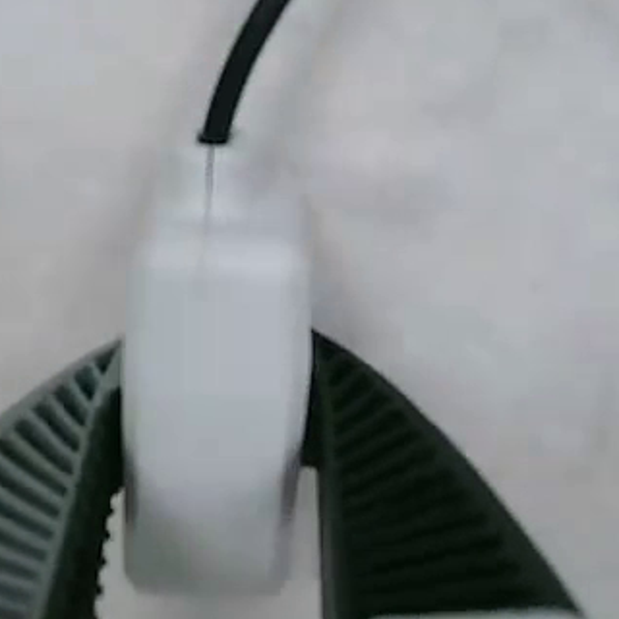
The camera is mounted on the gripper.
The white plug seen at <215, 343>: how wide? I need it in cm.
2.2 cm
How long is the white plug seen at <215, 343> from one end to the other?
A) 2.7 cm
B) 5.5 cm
B)
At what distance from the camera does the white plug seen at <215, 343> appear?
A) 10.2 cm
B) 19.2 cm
A)
